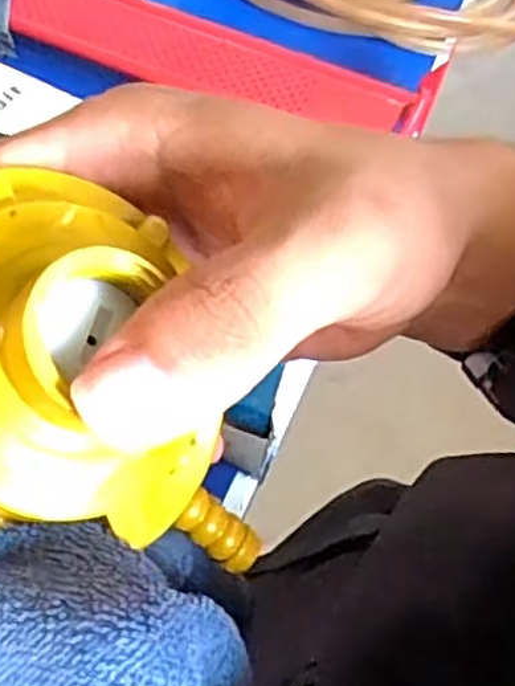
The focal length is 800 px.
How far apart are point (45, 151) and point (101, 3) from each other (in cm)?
101.0

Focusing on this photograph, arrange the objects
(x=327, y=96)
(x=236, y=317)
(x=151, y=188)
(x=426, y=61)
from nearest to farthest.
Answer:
1. (x=236, y=317)
2. (x=151, y=188)
3. (x=327, y=96)
4. (x=426, y=61)

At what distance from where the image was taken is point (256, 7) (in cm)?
122.2

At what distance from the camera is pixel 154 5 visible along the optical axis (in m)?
1.089

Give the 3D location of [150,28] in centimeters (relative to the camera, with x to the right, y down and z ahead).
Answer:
(-14.7, -43.1, 106.0)

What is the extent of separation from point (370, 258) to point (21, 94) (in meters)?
0.807

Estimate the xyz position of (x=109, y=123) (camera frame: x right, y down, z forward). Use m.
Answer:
(-0.033, -0.049, 0.175)

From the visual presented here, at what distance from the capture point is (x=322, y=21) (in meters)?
1.192

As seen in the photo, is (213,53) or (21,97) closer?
(21,97)

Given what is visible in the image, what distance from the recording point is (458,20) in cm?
117.2

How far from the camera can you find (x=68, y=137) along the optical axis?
0.173 m

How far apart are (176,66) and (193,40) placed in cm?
5.8

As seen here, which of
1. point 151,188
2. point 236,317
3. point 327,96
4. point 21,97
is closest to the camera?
point 236,317

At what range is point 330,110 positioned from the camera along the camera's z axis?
1.015 meters

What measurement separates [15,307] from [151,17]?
40.78 inches

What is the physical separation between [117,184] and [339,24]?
1119 mm

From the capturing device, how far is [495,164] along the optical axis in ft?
0.688

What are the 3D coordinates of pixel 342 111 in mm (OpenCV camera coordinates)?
(107, -298, 1023)

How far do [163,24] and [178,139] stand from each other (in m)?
0.986

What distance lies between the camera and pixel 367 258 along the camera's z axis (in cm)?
15.1

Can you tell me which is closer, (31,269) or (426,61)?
(31,269)

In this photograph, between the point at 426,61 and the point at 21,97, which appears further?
the point at 426,61

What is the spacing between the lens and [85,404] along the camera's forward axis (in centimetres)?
12.7
